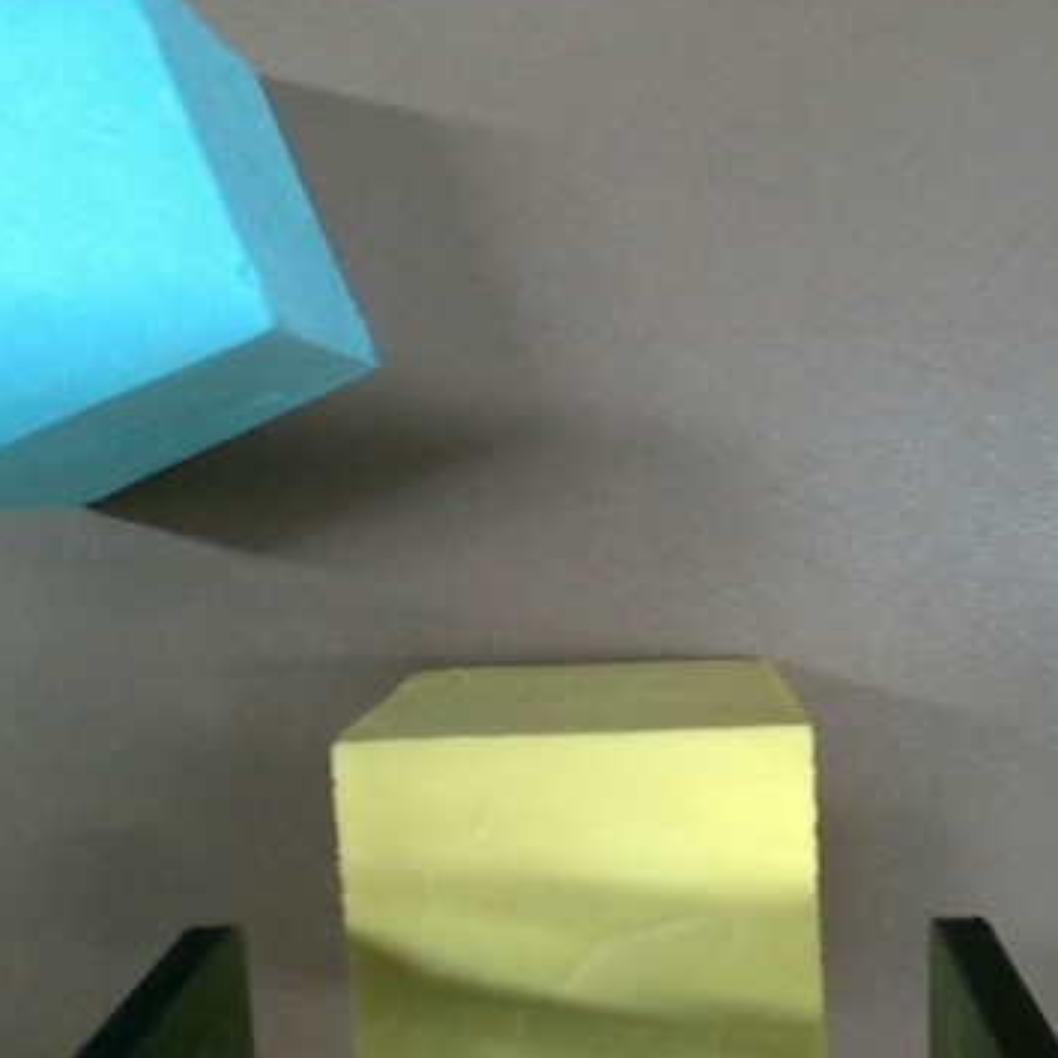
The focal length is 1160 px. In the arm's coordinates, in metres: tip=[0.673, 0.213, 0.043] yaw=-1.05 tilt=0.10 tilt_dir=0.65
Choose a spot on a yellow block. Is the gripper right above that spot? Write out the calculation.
Yellow block: at (587, 945)
Where the gripper would land: (590, 936)
Gap right in the picture ≈ 0.001 m
Gap up in the picture ≈ 0.003 m
Picture right, in the arm's axes = (cos(yaw), sin(yaw)) = (cos(-1.05), sin(-1.05)) = (0.498, -0.867)
Picture up, in the arm's axes = (-sin(yaw), cos(yaw)) = (0.867, 0.498)
Move = gap right * picture right + gap up * picture up = 0.001 * (0.498, -0.867) + 0.003 * (0.867, 0.498) = (0.003, 0.001) m
Target = tip + move = (0.673, 0.213) + (0.003, 0.001) = (0.676, 0.214) m
Distance to move = sqrt(0.003^2 + 0.001^2) = 0.003 m
Lined up (within 0.02 m)? 0.003 < 0.02, so yes
